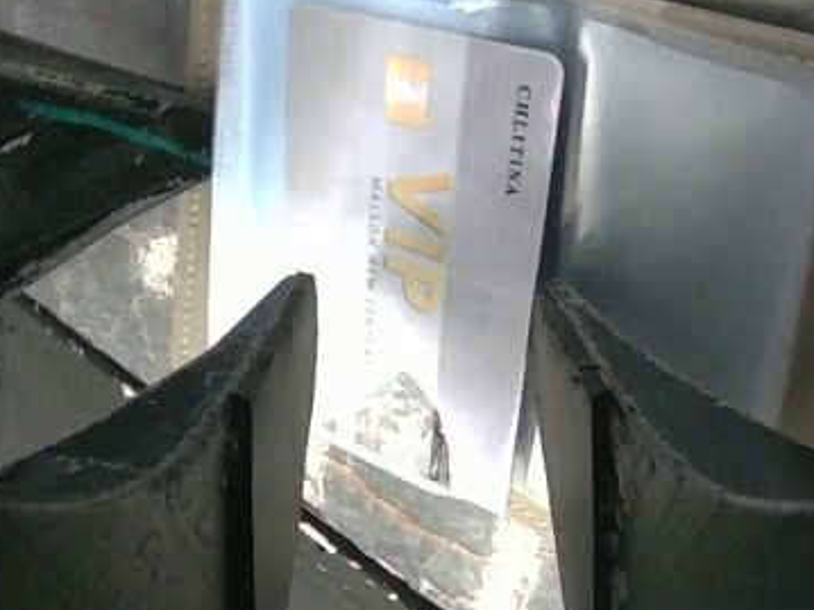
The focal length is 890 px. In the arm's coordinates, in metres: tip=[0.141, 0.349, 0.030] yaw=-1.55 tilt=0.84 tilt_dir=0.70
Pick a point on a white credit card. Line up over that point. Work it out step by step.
White credit card: pixel (420, 128)
Where the gripper would land: (449, 283)
Error right in the picture ≈ -0.005 m
Error up in the picture ≈ 0.028 m
Picture right, in the arm's axes = (cos(yaw), sin(yaw)) = (cos(-1.55), sin(-1.55)) = (0.021, -1.000)
Picture up, in the arm's axes = (-sin(yaw), cos(yaw)) = (1.000, 0.021)
Move = error right · picture right + error up · picture up = -0.005 · (0.021, -1.000) + 0.028 · (1.000, 0.021) = (0.028, 0.006) m
Target = tip + move = (0.141, 0.349) + (0.028, 0.006) = (0.169, 0.355) m
Distance to move = √(0.028² + 0.006²) = 0.029 m
Lined up before moving (within 0.02 m)? 0.029 ≥ 0.02, so no
